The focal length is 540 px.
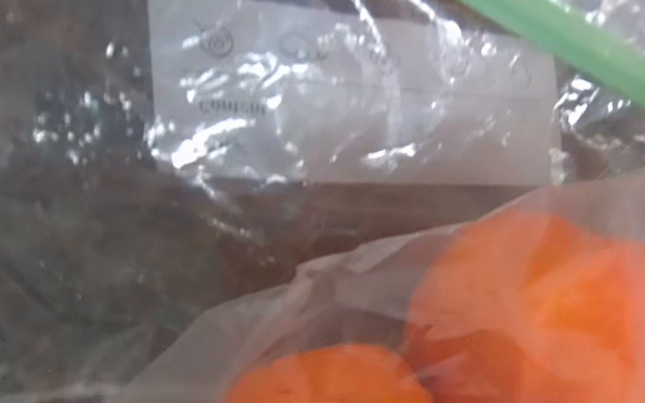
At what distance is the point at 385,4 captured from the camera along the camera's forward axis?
192 mm

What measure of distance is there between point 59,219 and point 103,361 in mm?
37

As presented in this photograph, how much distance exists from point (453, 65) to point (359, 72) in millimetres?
35

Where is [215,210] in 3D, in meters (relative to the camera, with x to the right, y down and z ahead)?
(-0.029, 0.004, 0.167)

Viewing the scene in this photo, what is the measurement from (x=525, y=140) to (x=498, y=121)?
1.2 centimetres

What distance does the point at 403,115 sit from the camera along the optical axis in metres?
0.18

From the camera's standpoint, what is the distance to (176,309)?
0.16 meters

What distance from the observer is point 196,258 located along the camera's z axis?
0.16m

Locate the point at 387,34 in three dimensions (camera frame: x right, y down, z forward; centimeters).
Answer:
(2.3, -5.1, 19.0)

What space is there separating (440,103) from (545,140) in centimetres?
4.4

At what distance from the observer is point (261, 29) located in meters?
0.18

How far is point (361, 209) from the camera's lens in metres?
0.18

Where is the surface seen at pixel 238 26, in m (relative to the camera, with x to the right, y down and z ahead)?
(-0.023, -0.048, 0.179)

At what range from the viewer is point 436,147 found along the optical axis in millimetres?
185

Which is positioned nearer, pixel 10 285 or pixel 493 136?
pixel 10 285

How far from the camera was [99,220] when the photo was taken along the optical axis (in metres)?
0.16

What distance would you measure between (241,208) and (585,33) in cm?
10.5

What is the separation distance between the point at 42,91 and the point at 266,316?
0.08m

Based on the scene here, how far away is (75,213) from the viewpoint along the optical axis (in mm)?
160

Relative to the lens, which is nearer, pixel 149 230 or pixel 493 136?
pixel 149 230
